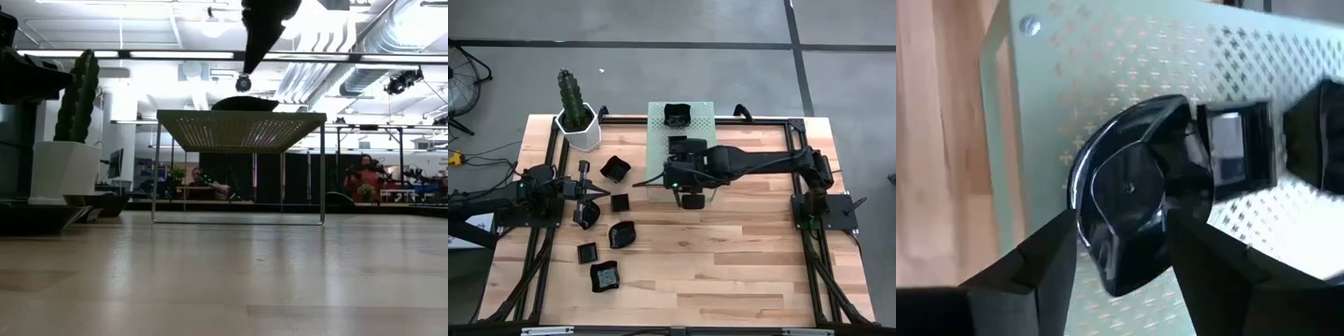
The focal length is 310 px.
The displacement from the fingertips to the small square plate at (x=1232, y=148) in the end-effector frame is 3.0 inches right, 0.0 inches up and 3.5 inches forward.
